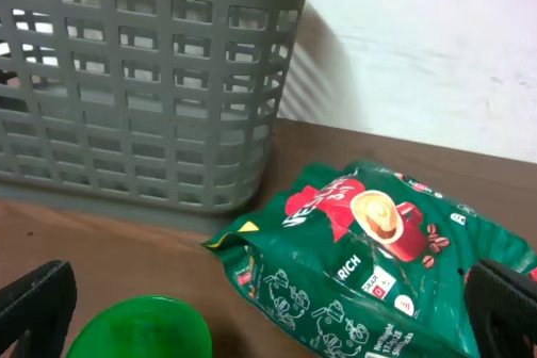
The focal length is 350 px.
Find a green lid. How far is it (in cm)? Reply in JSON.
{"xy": [150, 326], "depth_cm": 17.5}
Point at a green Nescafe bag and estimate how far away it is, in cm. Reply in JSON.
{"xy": [352, 256], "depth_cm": 25.7}
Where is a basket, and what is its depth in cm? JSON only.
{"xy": [113, 71], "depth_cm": 24.6}
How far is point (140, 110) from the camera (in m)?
0.261
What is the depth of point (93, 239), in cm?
32.5
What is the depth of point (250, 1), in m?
0.212
